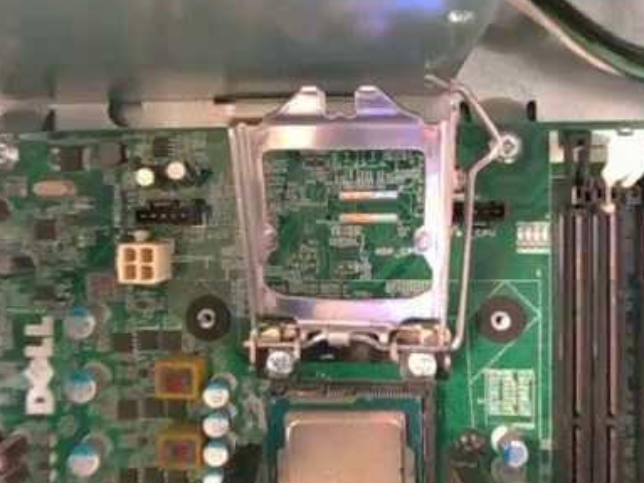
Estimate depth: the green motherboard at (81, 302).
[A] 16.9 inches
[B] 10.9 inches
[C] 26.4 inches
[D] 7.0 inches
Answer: [D] 7.0 inches
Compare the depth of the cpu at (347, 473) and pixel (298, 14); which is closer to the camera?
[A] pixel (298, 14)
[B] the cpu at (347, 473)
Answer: [A] pixel (298, 14)
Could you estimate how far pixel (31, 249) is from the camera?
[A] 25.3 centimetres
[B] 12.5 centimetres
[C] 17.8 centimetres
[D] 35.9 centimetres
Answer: [C] 17.8 centimetres
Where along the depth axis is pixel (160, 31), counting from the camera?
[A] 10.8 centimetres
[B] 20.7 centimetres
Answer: [A] 10.8 centimetres
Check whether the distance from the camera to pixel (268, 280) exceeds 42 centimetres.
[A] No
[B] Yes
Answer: [A] No
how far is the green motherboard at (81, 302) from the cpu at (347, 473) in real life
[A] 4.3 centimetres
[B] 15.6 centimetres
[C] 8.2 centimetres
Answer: [C] 8.2 centimetres
